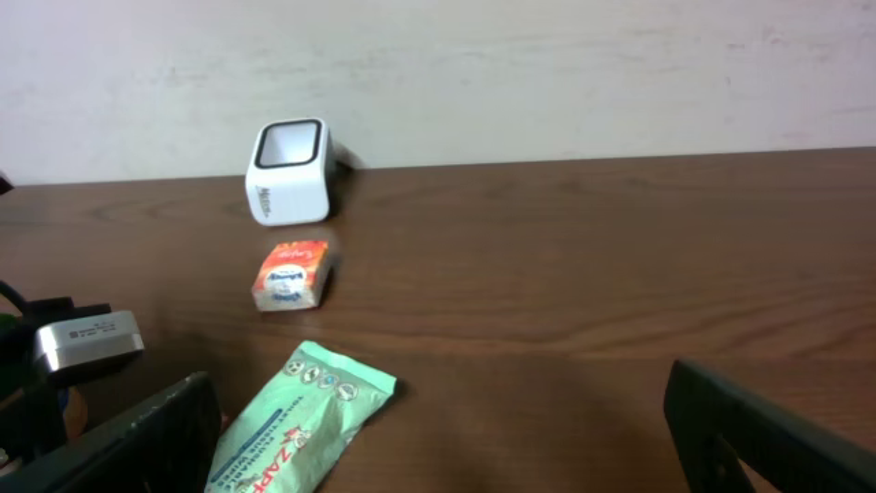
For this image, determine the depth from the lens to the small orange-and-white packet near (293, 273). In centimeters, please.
35.7 cm

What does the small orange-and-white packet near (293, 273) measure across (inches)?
2.2 in

